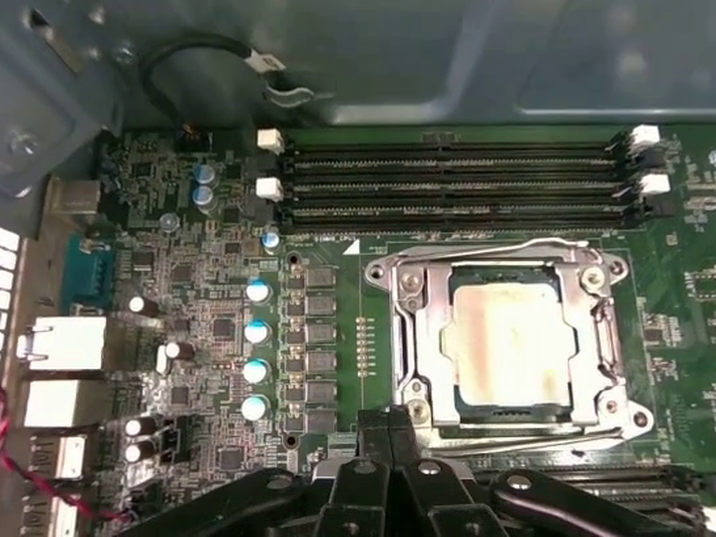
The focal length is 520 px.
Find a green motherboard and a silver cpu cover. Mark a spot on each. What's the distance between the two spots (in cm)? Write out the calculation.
Green motherboard: at (694, 301), depth ≈ 20.0 cm
Silver cpu cover: at (508, 365), depth ≈ 18.5 cm
Difference in the image plane ≈ 8.0 cm
Depth difference = 20.0 − 18.5 = 1.5 cm
Distance = √(difference in the image plane² + depth difference²) = √(8.0² + 1.5²) = 8.1 cm
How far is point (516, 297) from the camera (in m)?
0.192
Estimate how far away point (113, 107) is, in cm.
17.2
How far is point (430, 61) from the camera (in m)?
0.183
